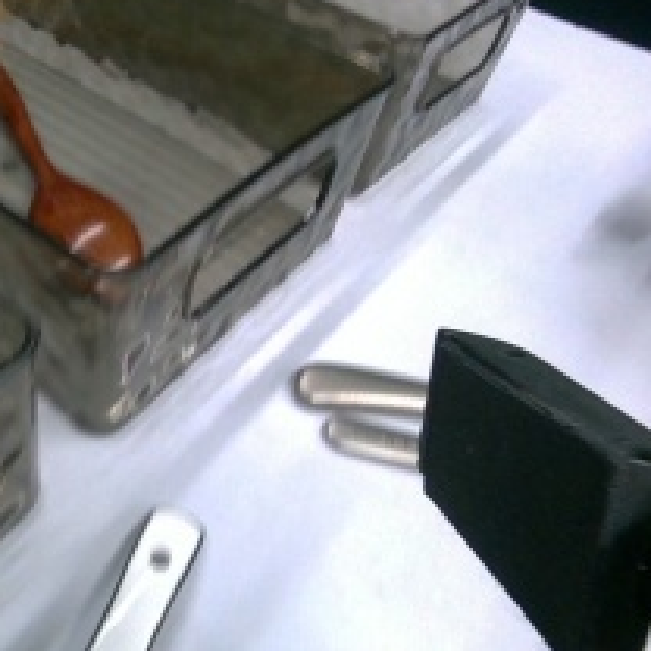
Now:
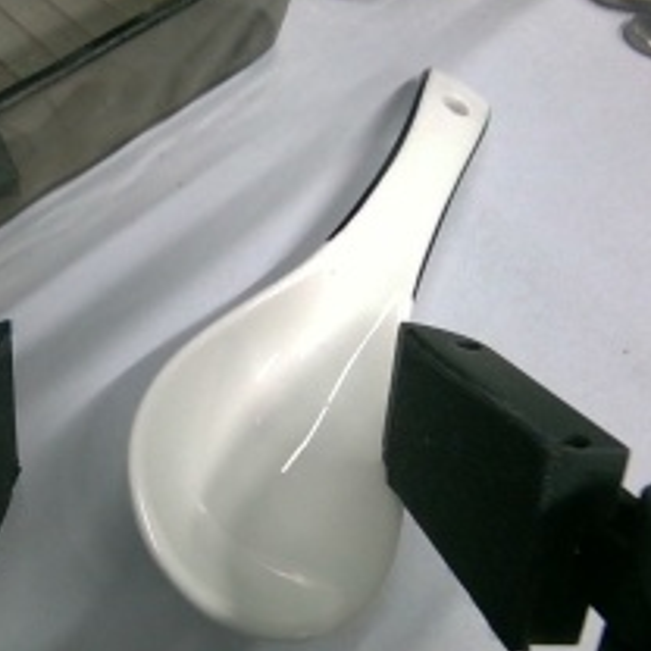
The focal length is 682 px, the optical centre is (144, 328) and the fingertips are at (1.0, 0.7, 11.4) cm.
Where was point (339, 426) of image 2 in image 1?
out of view
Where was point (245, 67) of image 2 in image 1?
[12, 528]
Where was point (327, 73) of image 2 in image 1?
[80, 518]
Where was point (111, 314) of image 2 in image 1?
out of view
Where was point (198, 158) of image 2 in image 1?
out of view
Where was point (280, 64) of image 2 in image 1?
[42, 517]
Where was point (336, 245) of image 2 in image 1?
out of view
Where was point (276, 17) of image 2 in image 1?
[33, 474]
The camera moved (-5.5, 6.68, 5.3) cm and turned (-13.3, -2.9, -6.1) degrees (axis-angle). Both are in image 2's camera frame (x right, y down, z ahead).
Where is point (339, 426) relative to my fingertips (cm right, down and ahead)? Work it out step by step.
Same point in image 1: out of view, so can't triangulate
Depth by eye ≈ 10.9 cm
Right of the camera = (x − centre x) × depth ÷ focal length = (339 − 144) × 10.9 ÷ 682 = 3.1 cm
Down from the camera = (y − centre y) × depth ÷ focal length = (426 − 328) × 10.9 ÷ 682 = 1.6 cm
Offset = (right, down, depth) − fingertips = (3.1, 1.6, 10.9) − (1.0, 0.7, 11.4) = (2.1, 0.9, -0.5) cm
Would the fingertips close on that exact spot? maybe
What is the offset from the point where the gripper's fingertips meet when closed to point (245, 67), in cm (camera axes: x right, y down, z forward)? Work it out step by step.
Same point in image 1: (12, 528)
Lens distortion: small
With the camera's turn undone = (12, 528) rotated by (13.3, 2.9, 6.1) degrees = (40, 351)
Disparity in y = 351 − 67 = 284 px
Pixels from centre = 351 − 328 = 23 px
Depth = (focal length × move down − pixels from centre × move ahead) ÷ disparity = (682 × 6.68 − 23 × 5.3) ÷ 284 = (4555.76 − 121.9) ÷ 284 = 4433.86 ÷ 284 = 15.6 cm
Right of the camera = (x − centre x) × depth ÷ focal length = (245 − 144) × 15.6 ÷ 682 = 2.3 cm
Down from the camera = (y − centre y) × depth ÷ focal length = (67 − 328) × 15.6 ÷ 682 = -6.0 cm
Offset = (right, down, depth) − fingertips = (2.3, -6.0, 15.6) − (1.0, 0.7, 11.4) = (1.3, -6.7, 4.2) cm
Would the fingertips close on that exact spot? no
